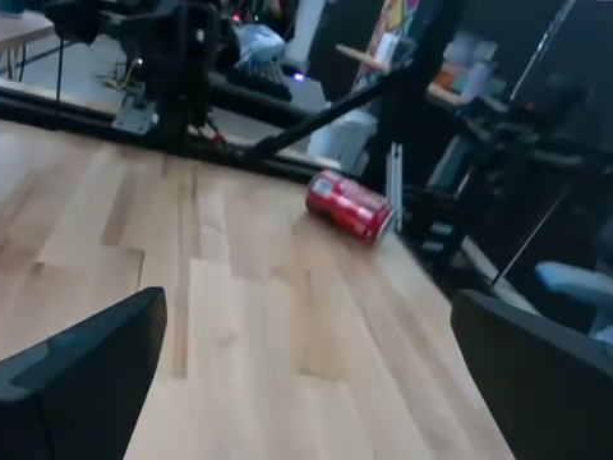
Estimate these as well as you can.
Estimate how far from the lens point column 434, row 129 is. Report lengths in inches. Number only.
111.6
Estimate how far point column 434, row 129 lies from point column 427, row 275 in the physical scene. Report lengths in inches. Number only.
97.1
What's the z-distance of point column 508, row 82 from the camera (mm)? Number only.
2891
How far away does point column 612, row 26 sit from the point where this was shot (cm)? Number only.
253.9
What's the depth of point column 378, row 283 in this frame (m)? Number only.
0.514
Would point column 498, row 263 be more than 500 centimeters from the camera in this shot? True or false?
False.
